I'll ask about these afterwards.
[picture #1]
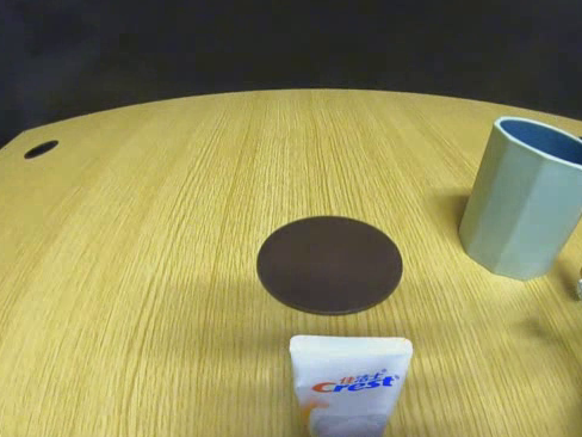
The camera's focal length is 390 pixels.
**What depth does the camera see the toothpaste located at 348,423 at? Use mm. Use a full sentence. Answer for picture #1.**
Seen from the camera, the toothpaste located at 348,423 lies at a depth of 115 mm.

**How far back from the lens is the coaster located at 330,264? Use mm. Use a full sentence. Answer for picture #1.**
The camera's distance to the coaster located at 330,264 comes out to 225 mm.

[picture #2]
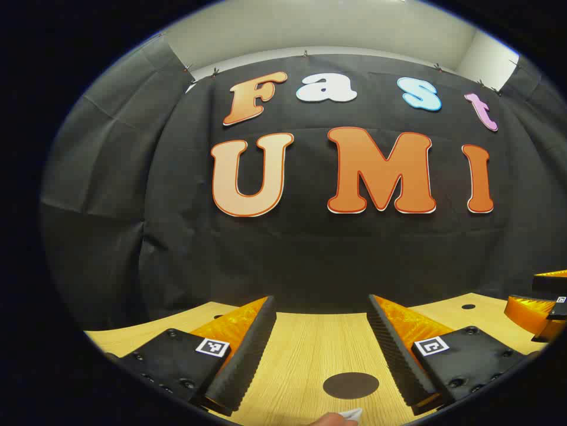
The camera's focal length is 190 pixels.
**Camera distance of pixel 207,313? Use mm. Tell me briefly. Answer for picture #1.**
Looking through the camera, pixel 207,313 is about 200 mm away.

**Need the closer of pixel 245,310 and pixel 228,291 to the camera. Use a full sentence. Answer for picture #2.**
In the comparison between pixel 245,310 and pixel 228,291, the closer to the camera is pixel 245,310.

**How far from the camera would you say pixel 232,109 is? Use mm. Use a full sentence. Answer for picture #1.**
Seen from the camera, pixel 232,109 lies at a depth of 489 mm.

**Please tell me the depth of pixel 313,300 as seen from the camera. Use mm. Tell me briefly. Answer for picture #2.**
Pixel 313,300 is at a depth of 494 mm.

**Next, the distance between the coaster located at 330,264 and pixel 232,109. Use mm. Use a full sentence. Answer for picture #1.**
distance from the coaster located at 330,264 to pixel 232,109 is roughly 346 mm

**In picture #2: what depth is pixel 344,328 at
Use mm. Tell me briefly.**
Pixel 344,328 is at a depth of 428 mm.

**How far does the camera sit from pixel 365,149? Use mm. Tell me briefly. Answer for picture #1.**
From the lens, pixel 365,149 is about 377 mm away.

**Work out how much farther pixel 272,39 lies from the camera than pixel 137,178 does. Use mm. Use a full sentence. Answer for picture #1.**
The depth of pixel 272,39 exceeds that of pixel 137,178 by 97 mm.

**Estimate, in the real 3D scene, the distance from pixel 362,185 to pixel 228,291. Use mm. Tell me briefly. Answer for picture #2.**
The estimated distance from pixel 228,291 to pixel 362,185 is 541 mm.

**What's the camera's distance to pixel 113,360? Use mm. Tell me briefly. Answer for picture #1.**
Pixel 113,360 lies at roughly 174 mm from the camera.

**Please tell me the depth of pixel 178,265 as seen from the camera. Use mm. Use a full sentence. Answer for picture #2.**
From where the picture was taken, pixel 178,265 is about 559 mm away.

